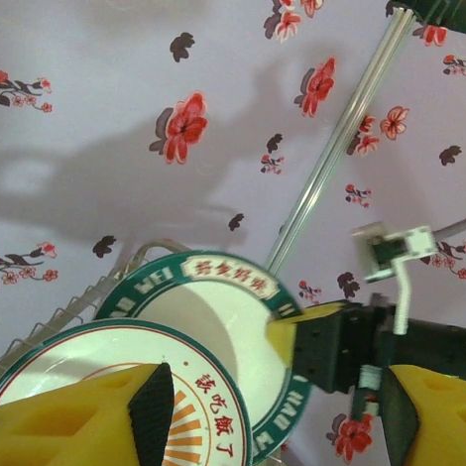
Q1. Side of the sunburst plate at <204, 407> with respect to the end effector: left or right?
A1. Left, judging by the image.

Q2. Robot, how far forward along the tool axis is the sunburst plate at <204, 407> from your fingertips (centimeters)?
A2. 11.3 cm forward.

